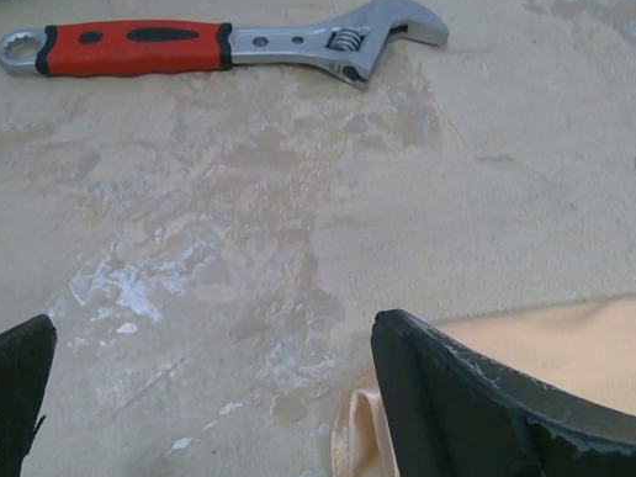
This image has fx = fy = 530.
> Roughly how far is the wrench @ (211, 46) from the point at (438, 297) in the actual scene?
~17.8 cm
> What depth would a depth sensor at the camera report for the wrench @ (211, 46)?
~28.6 cm
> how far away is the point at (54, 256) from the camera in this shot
~22.7 cm
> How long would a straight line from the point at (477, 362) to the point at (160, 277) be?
~15.3 cm
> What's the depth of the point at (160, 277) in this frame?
~22.7 cm
